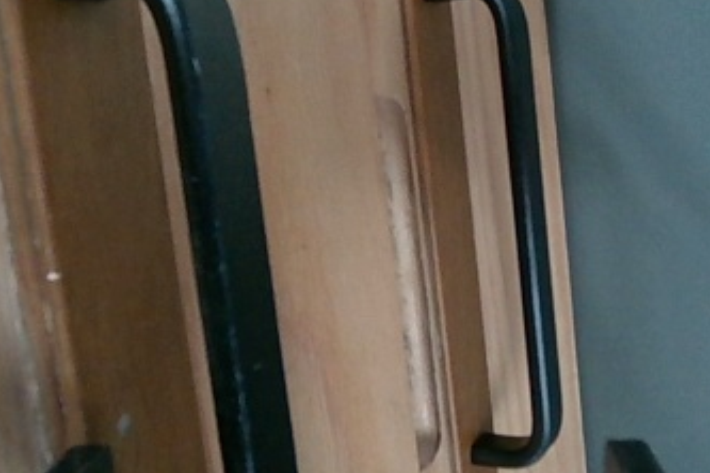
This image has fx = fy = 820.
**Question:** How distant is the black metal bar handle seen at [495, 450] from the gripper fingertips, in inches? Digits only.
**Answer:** 5.7

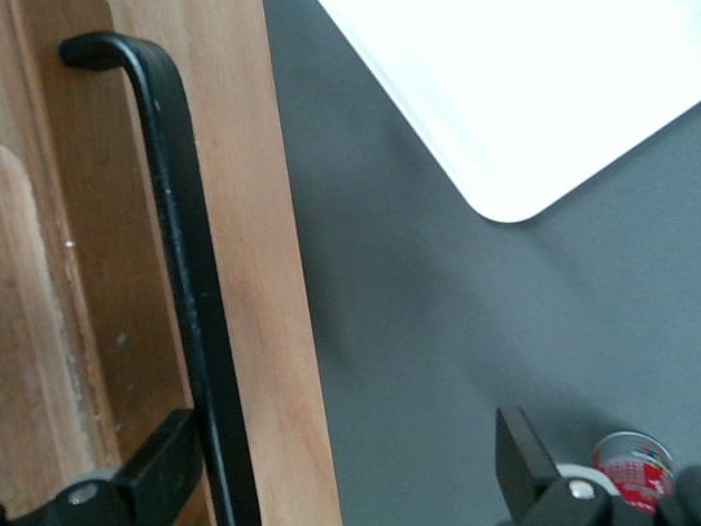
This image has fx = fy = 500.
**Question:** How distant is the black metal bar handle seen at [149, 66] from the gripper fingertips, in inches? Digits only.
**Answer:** 4.5

